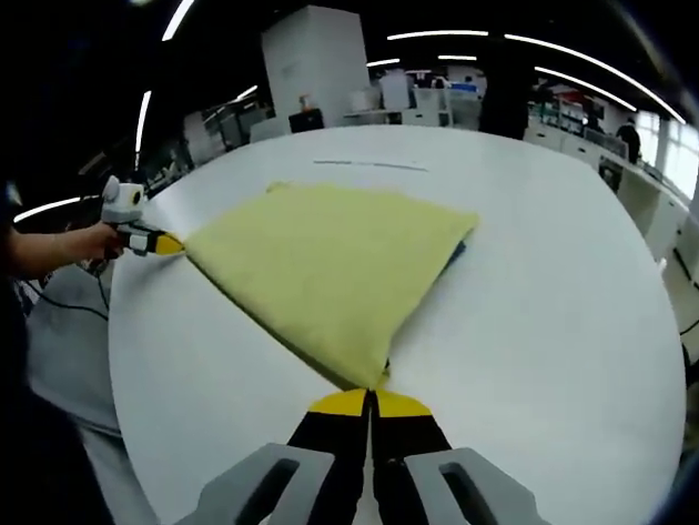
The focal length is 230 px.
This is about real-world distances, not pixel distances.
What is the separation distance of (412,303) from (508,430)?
10.6 cm

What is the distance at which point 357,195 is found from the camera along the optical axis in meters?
0.31

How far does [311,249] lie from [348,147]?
0.53 metres

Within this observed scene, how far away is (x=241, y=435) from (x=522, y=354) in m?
0.19

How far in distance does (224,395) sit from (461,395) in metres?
0.16

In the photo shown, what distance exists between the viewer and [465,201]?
28.1 cm

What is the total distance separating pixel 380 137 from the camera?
0.71 metres

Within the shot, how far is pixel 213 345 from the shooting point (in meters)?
0.17

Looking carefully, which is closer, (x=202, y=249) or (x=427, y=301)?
(x=427, y=301)

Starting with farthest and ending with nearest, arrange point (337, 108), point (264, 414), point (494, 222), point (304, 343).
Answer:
1. point (337, 108)
2. point (494, 222)
3. point (304, 343)
4. point (264, 414)

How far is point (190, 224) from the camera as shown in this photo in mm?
423

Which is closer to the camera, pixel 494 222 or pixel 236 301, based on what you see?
pixel 236 301

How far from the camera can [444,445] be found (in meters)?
0.06

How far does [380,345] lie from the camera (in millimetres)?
134

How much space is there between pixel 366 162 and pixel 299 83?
2804mm

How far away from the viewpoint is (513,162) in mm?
411

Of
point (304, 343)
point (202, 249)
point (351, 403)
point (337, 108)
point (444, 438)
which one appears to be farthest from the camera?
point (337, 108)

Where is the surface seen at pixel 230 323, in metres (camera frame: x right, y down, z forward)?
(-0.105, 0.051, 0.182)

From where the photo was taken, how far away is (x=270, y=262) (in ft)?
0.73

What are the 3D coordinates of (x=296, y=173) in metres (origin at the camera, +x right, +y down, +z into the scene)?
(-0.121, -0.202, 0.500)

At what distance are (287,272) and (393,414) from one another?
6.05 inches

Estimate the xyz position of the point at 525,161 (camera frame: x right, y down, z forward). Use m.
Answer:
(0.424, -0.261, 0.422)

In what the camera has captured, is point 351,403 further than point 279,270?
No
